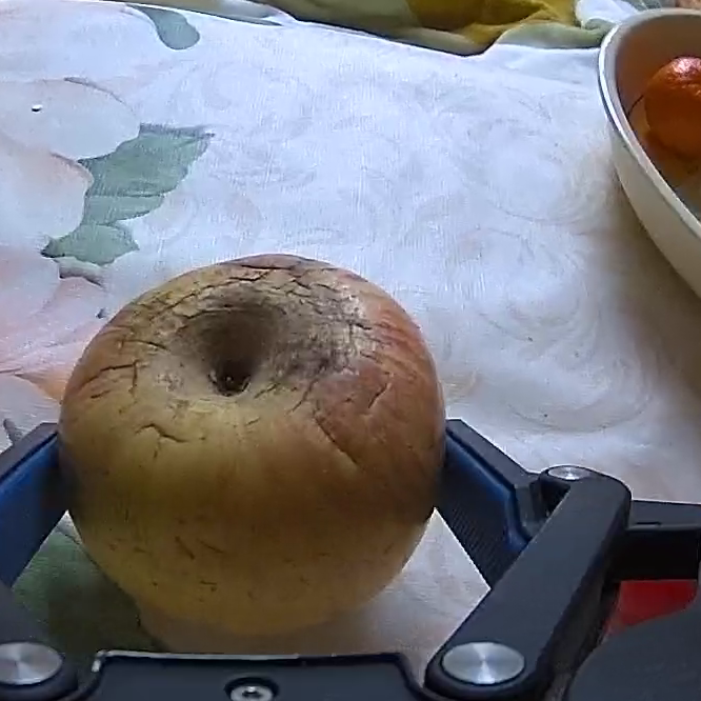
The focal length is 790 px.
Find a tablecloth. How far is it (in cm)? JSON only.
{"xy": [355, 157], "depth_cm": 24.8}
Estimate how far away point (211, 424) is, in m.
0.11
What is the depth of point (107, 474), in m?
0.12
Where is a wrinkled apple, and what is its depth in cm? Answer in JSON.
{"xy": [251, 441], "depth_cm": 11.1}
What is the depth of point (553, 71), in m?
0.52
